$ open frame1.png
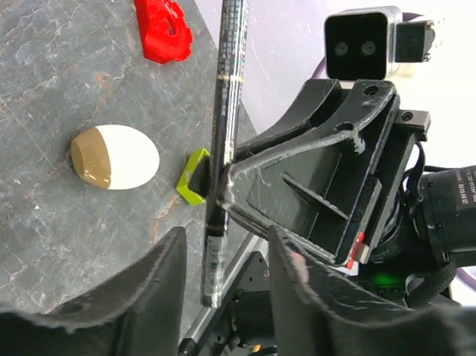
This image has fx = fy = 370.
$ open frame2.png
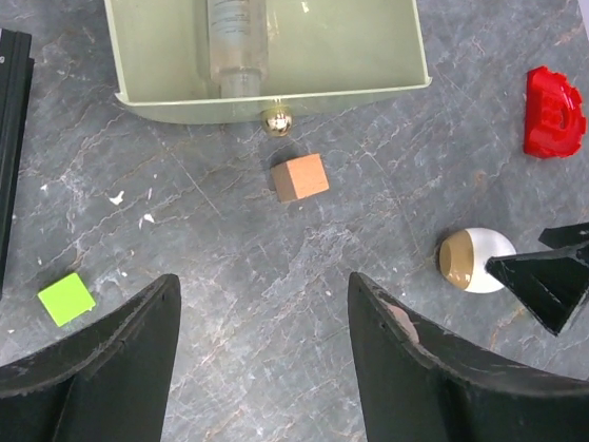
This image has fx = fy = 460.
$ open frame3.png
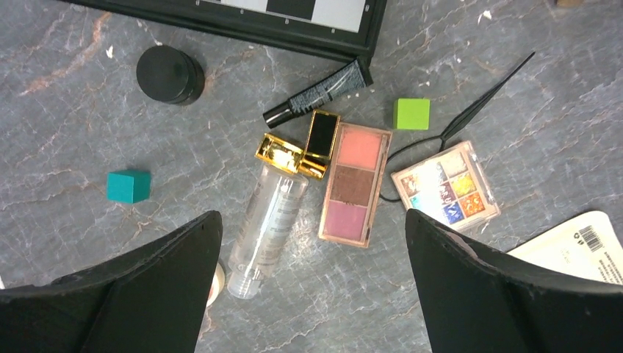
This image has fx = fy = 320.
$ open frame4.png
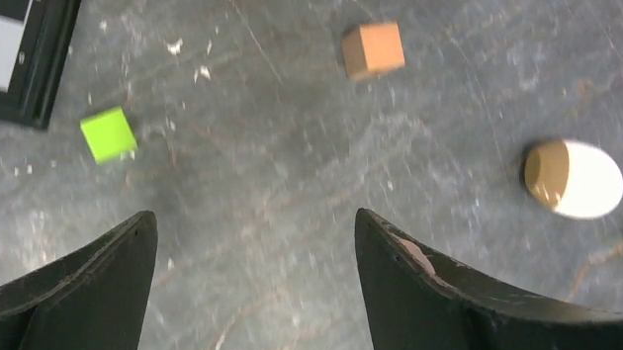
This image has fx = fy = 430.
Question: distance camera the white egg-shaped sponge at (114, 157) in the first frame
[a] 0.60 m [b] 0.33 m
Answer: b

